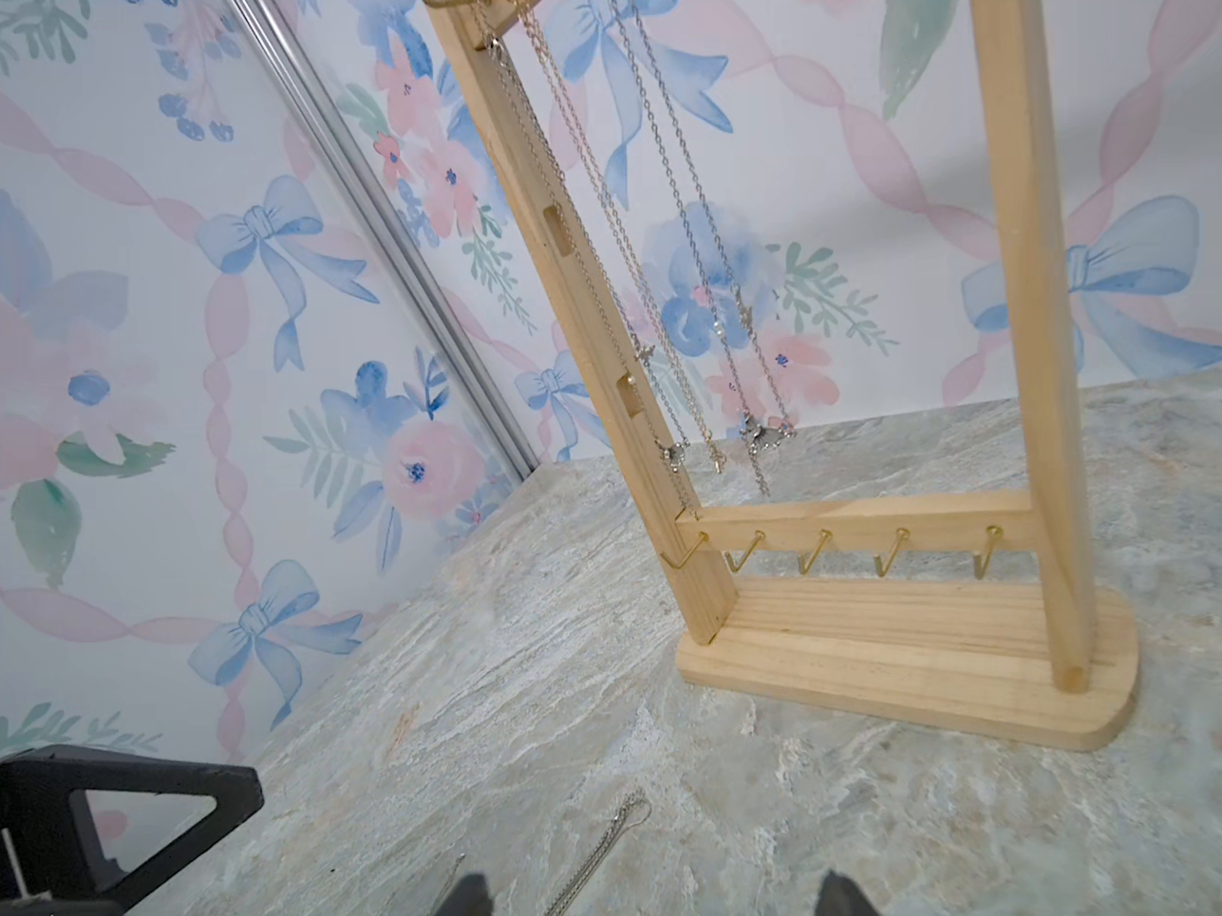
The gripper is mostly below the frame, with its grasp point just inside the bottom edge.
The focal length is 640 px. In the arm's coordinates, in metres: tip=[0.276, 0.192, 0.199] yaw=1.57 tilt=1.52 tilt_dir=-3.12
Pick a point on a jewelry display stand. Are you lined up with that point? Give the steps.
Jewelry display stand: at (998, 659)
Going straight down, the gripper lands: below the image
Error right in the image ≈ 0.102 m
Error up in the image ≈ 0.193 m
Image right, in the arm's axes = (cos(yaw), sin(yaw)) = (cos(1.57), sin(1.57)) = (0.001, 1.000)
Image up, in the arm's axes = (-sin(yaw), cos(yaw)) = (-1.000, 0.001)
Move = error right · image right + error up · image up = 0.102 · (0.001, 1.000) + 0.193 · (-1.000, 0.001) = (-0.193, 0.102) m
New position = tip + move = (0.276, 0.192) + (-0.193, 0.102) = (0.083, 0.294) m
Length of the move = √((-0.193)² + 0.102²) = 0.218 m
Lined up (within 0.02 m)? 0.218 ≥ 0.02, so no
